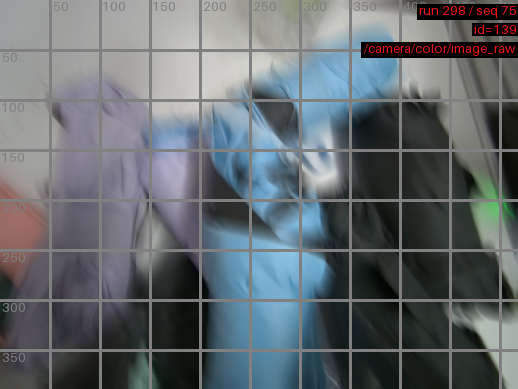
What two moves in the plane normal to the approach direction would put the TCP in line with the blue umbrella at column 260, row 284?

0.7 centimeters right; 1.1 centimeters up

